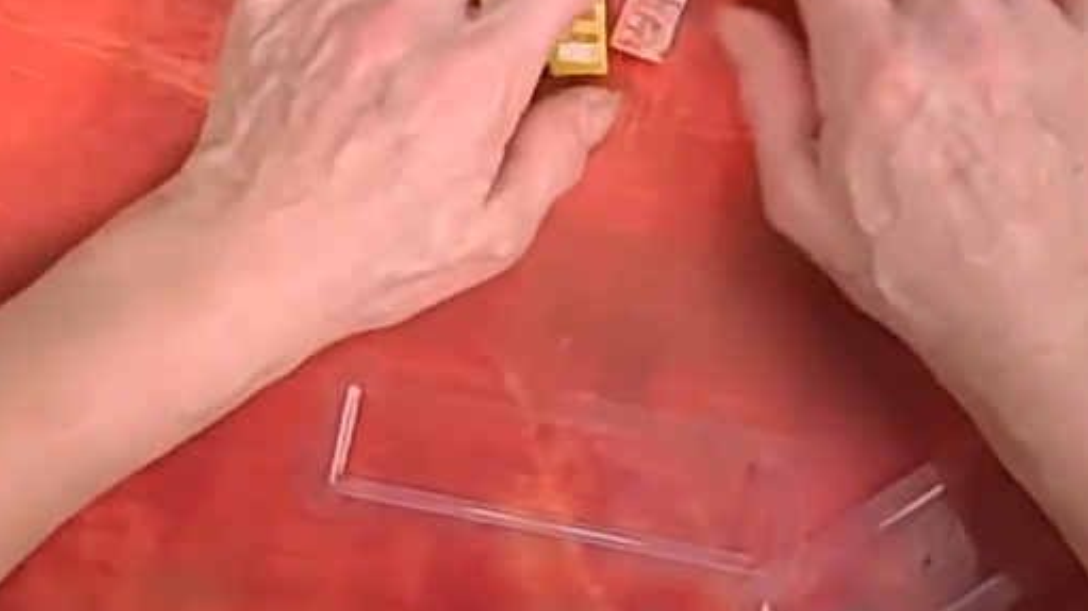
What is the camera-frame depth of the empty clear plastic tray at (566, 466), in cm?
38.3
